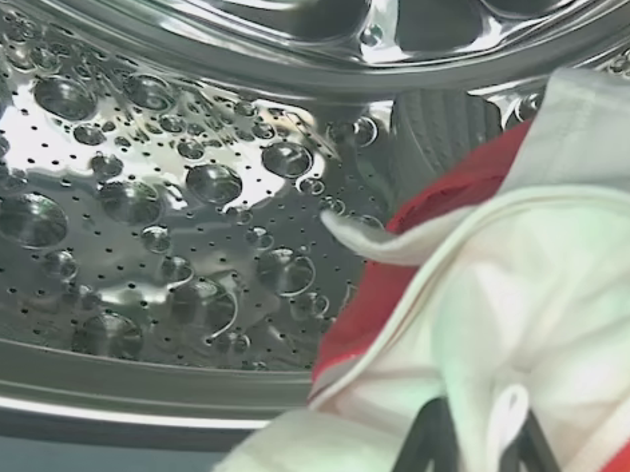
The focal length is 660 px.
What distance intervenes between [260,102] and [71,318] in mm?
156

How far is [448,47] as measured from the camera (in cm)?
37.2

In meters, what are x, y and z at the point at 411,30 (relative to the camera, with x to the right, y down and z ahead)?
(0.053, -0.110, 0.373)

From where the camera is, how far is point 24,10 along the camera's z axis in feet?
1.19

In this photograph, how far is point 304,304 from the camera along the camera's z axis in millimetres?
291

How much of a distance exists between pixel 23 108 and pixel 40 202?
51 mm

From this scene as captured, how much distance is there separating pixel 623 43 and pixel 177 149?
0.23m

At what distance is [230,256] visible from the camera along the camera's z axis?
1.003ft

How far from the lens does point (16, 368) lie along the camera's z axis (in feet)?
0.57

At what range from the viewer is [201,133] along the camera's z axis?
355 mm

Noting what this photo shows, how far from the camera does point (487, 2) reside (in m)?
0.36

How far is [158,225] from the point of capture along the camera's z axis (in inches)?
12.34

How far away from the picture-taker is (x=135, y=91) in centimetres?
36.2

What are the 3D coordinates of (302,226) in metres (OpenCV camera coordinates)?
(-0.004, -0.004, 0.321)

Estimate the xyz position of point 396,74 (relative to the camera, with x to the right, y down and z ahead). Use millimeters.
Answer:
(46, -88, 377)
